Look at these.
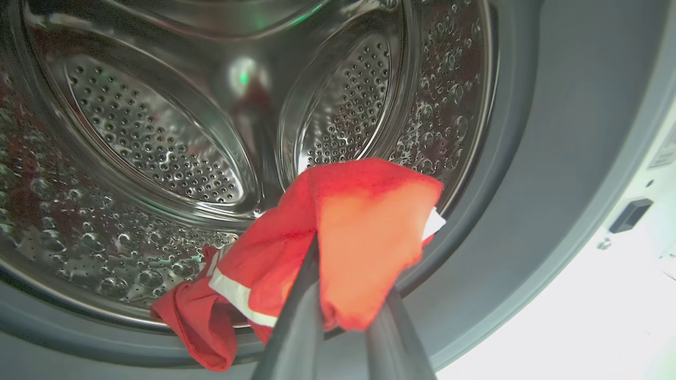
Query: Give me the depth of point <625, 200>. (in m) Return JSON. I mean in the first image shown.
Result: {"result_m": 0.138}
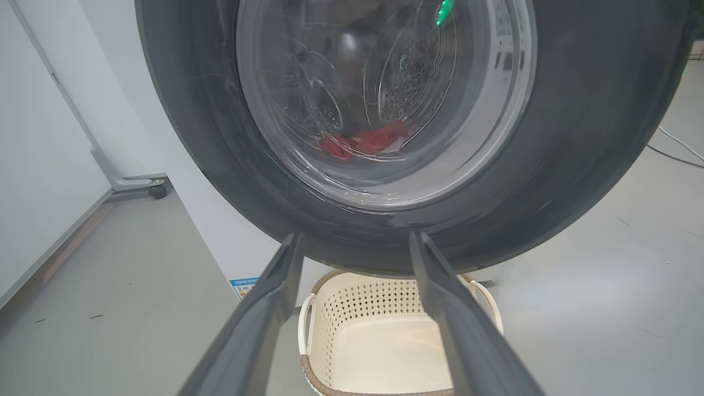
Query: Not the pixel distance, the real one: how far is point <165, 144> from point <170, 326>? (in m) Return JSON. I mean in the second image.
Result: {"result_m": 0.362}
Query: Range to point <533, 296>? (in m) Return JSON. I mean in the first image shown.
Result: {"result_m": 0.177}
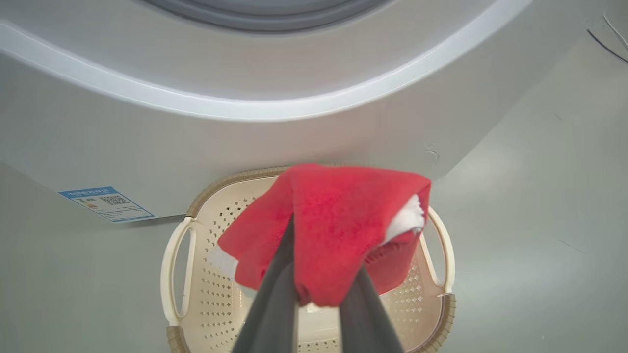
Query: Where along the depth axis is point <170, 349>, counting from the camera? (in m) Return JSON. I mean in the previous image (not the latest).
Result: {"result_m": 0.454}
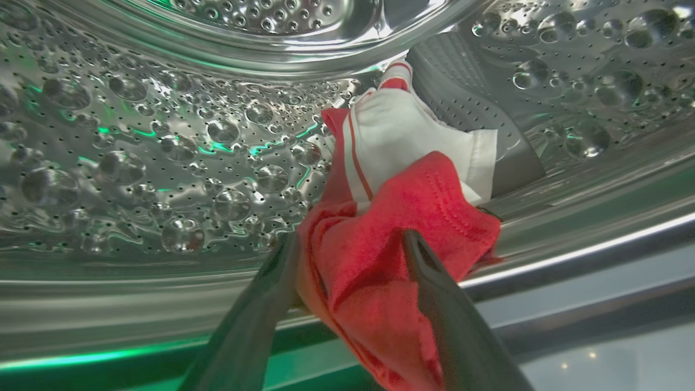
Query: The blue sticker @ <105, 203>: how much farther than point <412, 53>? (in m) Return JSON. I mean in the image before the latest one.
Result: {"result_m": 0.100}
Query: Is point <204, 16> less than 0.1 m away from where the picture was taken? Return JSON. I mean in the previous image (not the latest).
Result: {"result": false}
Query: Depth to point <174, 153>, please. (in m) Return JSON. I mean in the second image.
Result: {"result_m": 0.314}
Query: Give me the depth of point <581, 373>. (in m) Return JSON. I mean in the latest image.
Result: {"result_m": 0.324}
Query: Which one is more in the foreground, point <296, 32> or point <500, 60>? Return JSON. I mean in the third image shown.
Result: {"result": "point <296, 32>"}
